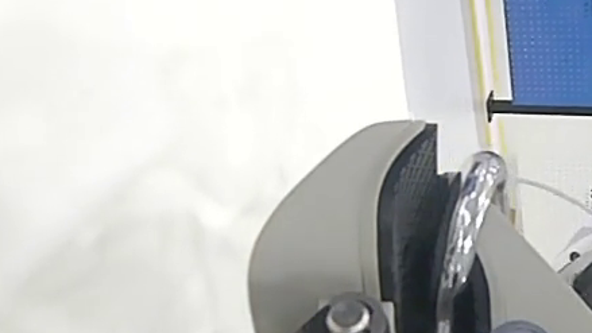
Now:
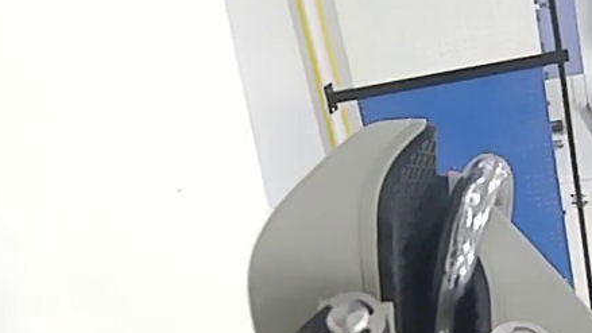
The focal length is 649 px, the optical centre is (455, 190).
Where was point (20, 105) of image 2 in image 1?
out of view
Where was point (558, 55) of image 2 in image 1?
out of view
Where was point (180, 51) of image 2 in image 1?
out of view
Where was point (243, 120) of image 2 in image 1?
out of view
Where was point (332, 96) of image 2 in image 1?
out of view
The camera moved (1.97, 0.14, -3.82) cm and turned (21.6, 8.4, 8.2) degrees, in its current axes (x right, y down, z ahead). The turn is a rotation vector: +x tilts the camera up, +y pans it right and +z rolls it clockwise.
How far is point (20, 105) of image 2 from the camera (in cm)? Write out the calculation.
In image 1: out of view, so can't triangulate
Depth ≈ 30.9 cm
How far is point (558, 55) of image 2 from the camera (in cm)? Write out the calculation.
In image 1: out of view, so can't triangulate
Depth ≈ 281.9 cm
